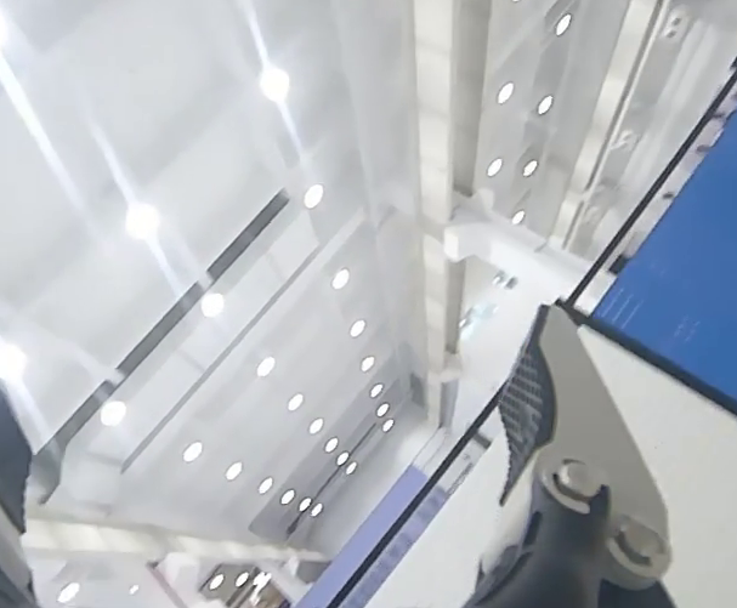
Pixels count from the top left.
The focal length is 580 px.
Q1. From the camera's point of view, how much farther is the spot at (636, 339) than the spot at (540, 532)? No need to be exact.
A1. 2.3 m.

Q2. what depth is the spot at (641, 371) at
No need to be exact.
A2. 2.3 m.

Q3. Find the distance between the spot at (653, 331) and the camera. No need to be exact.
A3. 2.4 m.

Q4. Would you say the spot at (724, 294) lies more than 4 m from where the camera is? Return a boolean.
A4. False

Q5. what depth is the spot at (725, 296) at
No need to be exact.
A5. 2.4 m.

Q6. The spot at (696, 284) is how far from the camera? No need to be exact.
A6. 2.4 m.

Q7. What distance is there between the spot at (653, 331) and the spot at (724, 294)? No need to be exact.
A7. 0.3 m.

